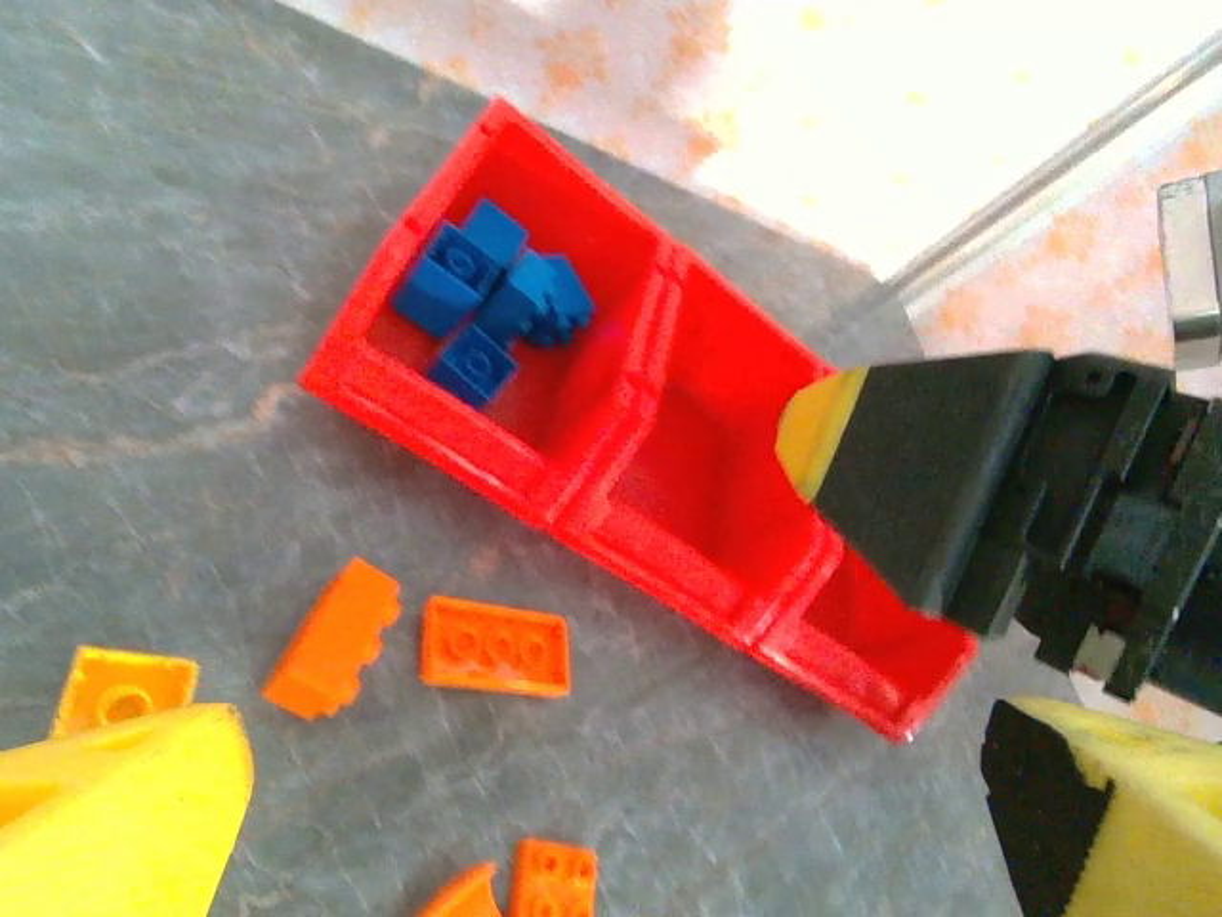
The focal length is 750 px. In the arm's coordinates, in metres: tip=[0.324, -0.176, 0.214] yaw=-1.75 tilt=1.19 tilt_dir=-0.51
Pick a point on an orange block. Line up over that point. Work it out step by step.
Orange block: pixel (337, 640)
Going straight down, the gripper lands at: (205, 888)
Offset right in the picture ≈ 0.014 m
Offset up in the picture ≈ 0.072 m
Picture right, in the arm's axes = (cos(yaw), sin(yaw)) = (cos(-1.75), sin(-1.75)) = (-0.178, -0.984)
Picture up, in the arm's axes = (-sin(yaw), cos(yaw)) = (0.984, -0.178)
Move = offset right * picture right + offset up * picture up = 0.014 * (-0.178, -0.984) + 0.072 * (0.984, -0.178) = (0.068, -0.027) m
New position = tip + move = (0.324, -0.176) + (0.068, -0.027) = (0.392, -0.203) m
Length of the move = sqrt(0.068^2 + (-0.027)^2) = 0.073 m
Already lined up (within 0.02 m)? 0.073 >= 0.02, so no
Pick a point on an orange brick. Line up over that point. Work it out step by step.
Orange brick: pixel (554, 874)
Going straight down, the gripper lands at: (205, 888)
Offset right in the picture ≈ 0.116 m
Offset up in the picture ≈ 0.011 m
Picture right, in the arm's axes = (cos(yaw), sin(yaw)) = (cos(-1.75), sin(-1.75)) = (-0.178, -0.984)
Picture up, in the arm's axes = (-sin(yaw), cos(yaw)) = (0.984, -0.178)
Move = offset right * picture right + offset up * picture up = 0.116 * (-0.178, -0.984) + 0.011 * (0.984, -0.178) = (-0.010, -0.116) m
New position = tip + move = (0.324, -0.176) + (-0.010, -0.116) = (0.314, -0.292) m
Length of the move = sqrt((-0.010)^2 + (-0.116)^2) = 0.116 m
Already lined up (within 0.02 m)? 0.116 >= 0.02, so no
